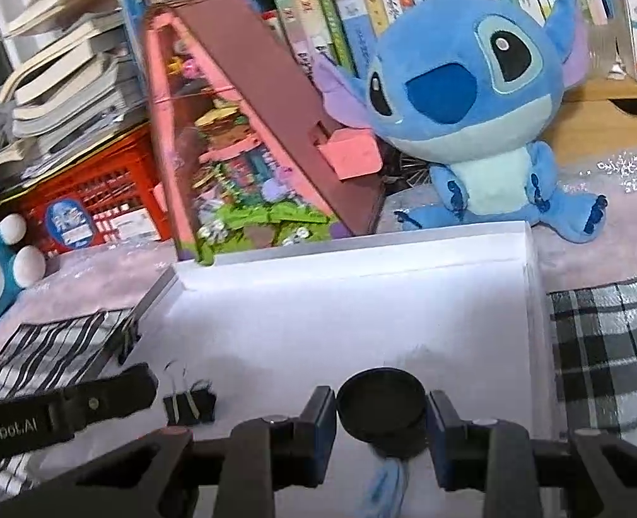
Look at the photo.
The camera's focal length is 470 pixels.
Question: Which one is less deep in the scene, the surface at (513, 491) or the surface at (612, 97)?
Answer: The surface at (513, 491).

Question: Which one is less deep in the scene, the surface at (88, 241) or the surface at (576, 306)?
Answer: The surface at (576, 306).

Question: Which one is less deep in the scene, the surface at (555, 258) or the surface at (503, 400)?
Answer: The surface at (503, 400).

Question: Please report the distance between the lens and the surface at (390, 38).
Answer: Around 11.8 inches.

